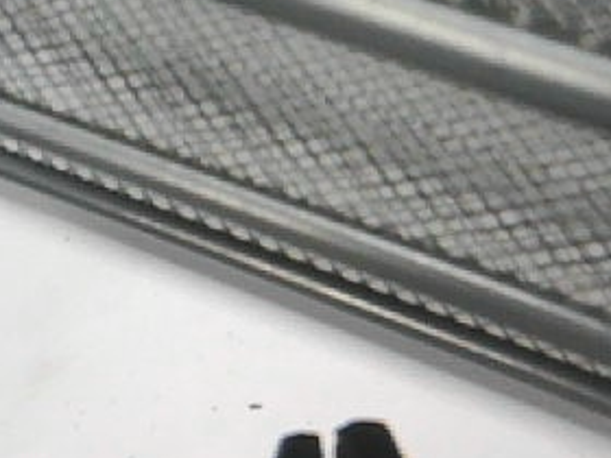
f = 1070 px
The image puts the spot at (204, 51) at a depth of 10.1 in.
The image puts the spot at (450, 64) at a depth of 5.9 in.
The image puts the spot at (607, 68) at a depth of 5.8 in.
The image puts the spot at (247, 432) at a depth of 9.7 in.
The image puts the spot at (396, 426) at a depth of 9.5 in.
The image puts the spot at (99, 267) at a depth of 10.3 in.
The spot at (180, 271) has a depth from the camera of 10.1 in.
